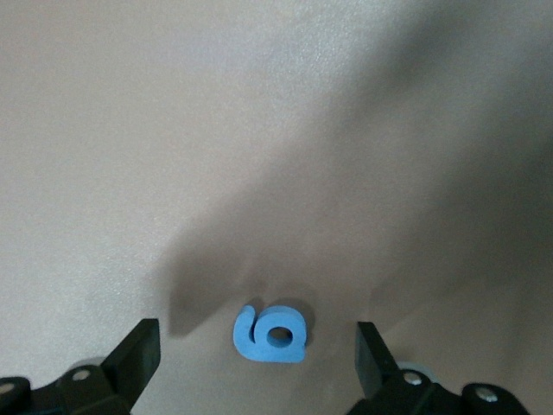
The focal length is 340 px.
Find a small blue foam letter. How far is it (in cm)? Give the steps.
Location: (256, 345)
Endpoints: (233, 333), (306, 335)
Span in pixels = sqrt((306 - 233)^2 + (335 - 333)^2) = 73 px
Actual span ≈ 3.2 cm
Depth = focal length * actual span / span in pixels = 340 * 3.2 / 73 = 14.9 cm
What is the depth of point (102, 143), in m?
0.15
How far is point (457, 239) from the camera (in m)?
0.15
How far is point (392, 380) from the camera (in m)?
0.10
